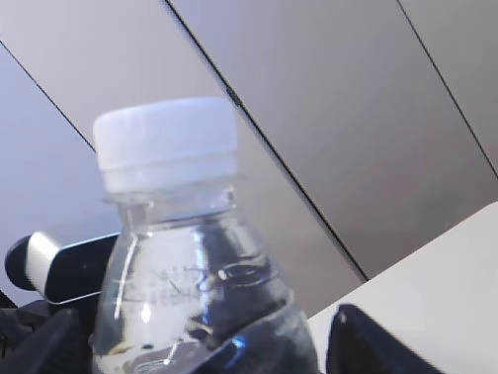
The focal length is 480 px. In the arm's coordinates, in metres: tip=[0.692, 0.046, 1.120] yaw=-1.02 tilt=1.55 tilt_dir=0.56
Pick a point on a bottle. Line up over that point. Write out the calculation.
Bottle: pixel (187, 298)
Spot straight below the gripper: (203, 320)
Offset right in the picture ≈ 0.007 m (as if seen from straight overhead; perspective puts the point's pixel left of the landing spot)
Offset up in the picture ≈ -0.015 m (as if seen from straight overhead; perspective puts the point's pixel above the landing spot)
Picture right, in the arm's axes = (cos(yaw), sin(yaw)) = (cos(-1.02), sin(-1.02)) = (0.523, -0.852)
Picture up, in the arm's axes = (-sin(yaw), cos(yaw)) = (0.852, 0.523)
Move = offset right × picture right + offset up × picture up = 0.007 × (0.523, -0.852) + (-0.015) × (0.852, 0.523) = (-0.009, -0.014) m
Target = tip + move = (0.692, 0.046) + (-0.009, -0.014) = (0.683, 0.032) m
Length of the move = √((-0.009)² + (-0.014)²) = 0.017 m
Lined up before the move (within 0.02 m)? 0.017 < 0.02, so yes
